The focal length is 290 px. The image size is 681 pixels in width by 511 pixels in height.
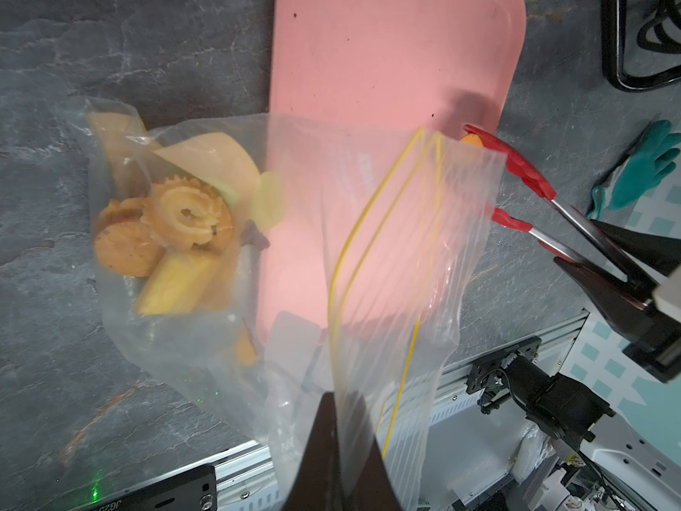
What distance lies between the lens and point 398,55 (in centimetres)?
21.0

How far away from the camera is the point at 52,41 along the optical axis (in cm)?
13.3

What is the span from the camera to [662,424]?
1.954 feet

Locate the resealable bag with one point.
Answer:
(392, 265)

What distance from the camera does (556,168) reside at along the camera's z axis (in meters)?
0.378

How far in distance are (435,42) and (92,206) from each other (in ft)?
0.851

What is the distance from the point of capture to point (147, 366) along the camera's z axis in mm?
217

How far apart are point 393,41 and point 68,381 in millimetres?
322

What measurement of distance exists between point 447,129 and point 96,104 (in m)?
0.255

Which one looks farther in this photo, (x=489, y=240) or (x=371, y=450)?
(x=489, y=240)

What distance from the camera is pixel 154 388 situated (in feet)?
0.759

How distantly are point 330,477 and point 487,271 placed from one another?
0.392 metres

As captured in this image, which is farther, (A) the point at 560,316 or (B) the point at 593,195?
(A) the point at 560,316

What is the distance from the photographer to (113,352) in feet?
0.673

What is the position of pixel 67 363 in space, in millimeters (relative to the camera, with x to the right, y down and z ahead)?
(-185, 69, 194)

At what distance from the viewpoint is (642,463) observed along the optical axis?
0.379 meters

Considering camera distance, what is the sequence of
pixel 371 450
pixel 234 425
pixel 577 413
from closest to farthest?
pixel 371 450
pixel 234 425
pixel 577 413

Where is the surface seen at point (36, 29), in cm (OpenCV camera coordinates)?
(-14.2, -9.9, 13.0)
